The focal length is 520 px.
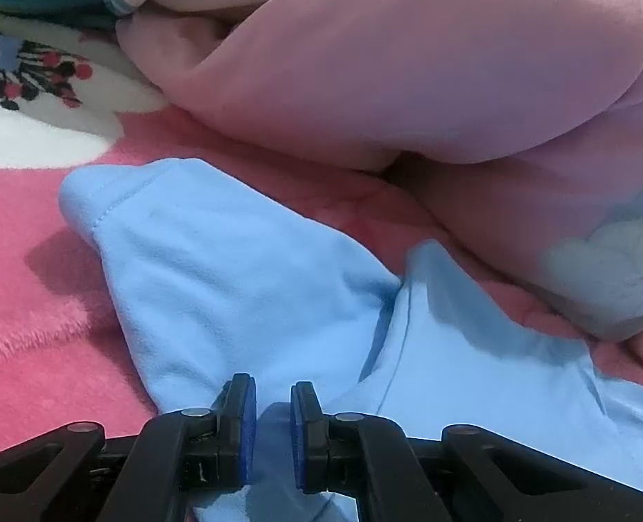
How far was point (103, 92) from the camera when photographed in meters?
0.256

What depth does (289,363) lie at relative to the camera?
166 millimetres

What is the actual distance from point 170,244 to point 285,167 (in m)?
0.141

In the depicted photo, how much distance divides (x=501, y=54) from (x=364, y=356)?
0.127 m

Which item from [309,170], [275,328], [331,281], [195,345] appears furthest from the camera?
[309,170]

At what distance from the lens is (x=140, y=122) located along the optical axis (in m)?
0.252

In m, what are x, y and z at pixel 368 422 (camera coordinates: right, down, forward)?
(0.010, 0.033, 0.103)

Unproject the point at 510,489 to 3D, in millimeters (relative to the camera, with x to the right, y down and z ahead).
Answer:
(30, 35, 72)

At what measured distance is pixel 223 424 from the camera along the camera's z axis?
104 millimetres

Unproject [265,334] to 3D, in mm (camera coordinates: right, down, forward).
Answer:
(-18, 23, 162)

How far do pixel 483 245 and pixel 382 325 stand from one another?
0.125 m

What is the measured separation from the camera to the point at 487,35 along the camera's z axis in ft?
0.583

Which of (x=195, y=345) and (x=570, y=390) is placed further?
(x=570, y=390)

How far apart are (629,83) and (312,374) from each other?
0.168m

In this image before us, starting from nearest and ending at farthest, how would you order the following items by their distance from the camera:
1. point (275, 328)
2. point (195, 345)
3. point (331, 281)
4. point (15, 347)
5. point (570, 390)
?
point (15, 347)
point (195, 345)
point (275, 328)
point (331, 281)
point (570, 390)

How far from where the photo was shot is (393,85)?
0.677 feet

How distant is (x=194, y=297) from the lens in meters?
0.146

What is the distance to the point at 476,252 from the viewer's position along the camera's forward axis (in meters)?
0.309

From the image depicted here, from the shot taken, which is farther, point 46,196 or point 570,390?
point 570,390

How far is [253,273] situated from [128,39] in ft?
0.622

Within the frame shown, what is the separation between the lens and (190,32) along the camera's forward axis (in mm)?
235

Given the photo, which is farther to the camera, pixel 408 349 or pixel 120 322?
pixel 408 349
